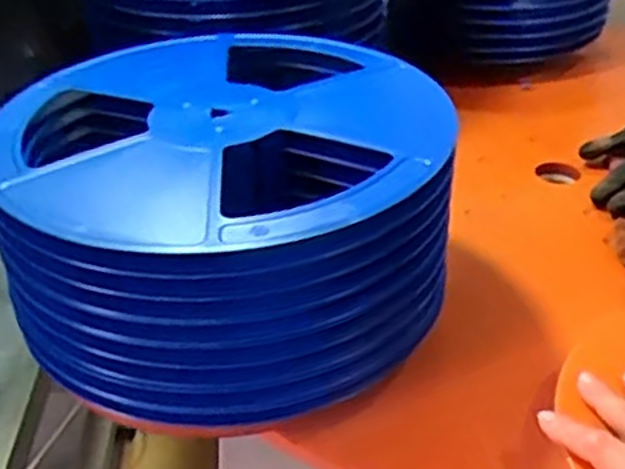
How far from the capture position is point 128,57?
2.105ft

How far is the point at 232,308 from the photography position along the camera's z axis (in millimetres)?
456

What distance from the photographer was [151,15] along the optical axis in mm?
732

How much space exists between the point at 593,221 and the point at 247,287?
0.436 meters

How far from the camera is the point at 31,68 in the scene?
1804 millimetres

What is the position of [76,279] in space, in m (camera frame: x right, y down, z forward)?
(-0.135, 0.026, 0.462)

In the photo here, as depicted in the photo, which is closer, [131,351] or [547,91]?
[131,351]

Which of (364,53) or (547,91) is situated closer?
(364,53)

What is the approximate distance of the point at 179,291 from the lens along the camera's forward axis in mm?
447

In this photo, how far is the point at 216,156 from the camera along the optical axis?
0.510 meters

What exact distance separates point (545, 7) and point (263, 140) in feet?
1.863

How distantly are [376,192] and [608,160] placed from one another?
1.454ft

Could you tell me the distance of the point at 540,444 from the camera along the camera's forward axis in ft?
1.713

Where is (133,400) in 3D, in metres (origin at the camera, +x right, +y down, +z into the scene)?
(-0.110, 0.102, 0.500)

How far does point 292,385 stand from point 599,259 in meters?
0.345

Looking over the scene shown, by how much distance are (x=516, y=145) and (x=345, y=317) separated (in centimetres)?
47.9

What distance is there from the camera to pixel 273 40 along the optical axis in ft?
2.165

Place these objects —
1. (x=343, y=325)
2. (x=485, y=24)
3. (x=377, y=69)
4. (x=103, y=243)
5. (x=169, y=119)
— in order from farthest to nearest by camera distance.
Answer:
(x=485, y=24)
(x=377, y=69)
(x=169, y=119)
(x=343, y=325)
(x=103, y=243)

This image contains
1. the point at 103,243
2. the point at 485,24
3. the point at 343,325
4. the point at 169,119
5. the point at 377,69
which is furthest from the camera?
the point at 485,24

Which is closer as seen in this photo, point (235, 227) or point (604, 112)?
point (235, 227)

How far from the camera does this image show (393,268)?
1.596ft

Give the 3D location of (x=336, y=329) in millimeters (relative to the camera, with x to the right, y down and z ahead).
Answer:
(14, 57, 486)

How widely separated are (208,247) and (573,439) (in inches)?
9.33
